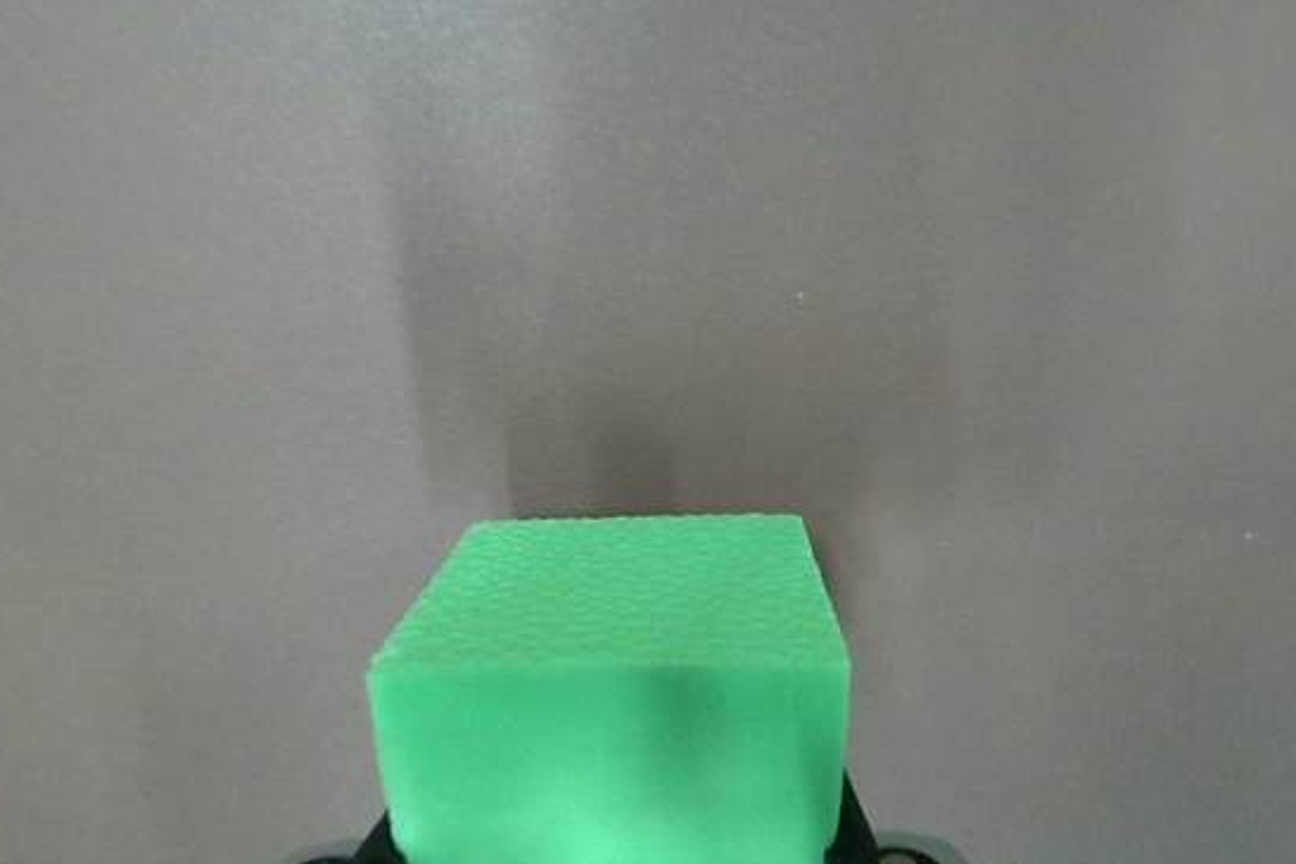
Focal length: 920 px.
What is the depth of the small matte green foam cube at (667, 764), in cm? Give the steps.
Physical span ≈ 5.5 cm
Opposite edges: (380, 764), (841, 764)
Span in the image = 841 - 380 = 461 px
Depth = focal length · physical span / span in the image = 920 · 5.5 / 461 = 11.0 cm
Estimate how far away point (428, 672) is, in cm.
10.5
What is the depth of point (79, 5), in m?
0.167
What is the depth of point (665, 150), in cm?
17.2
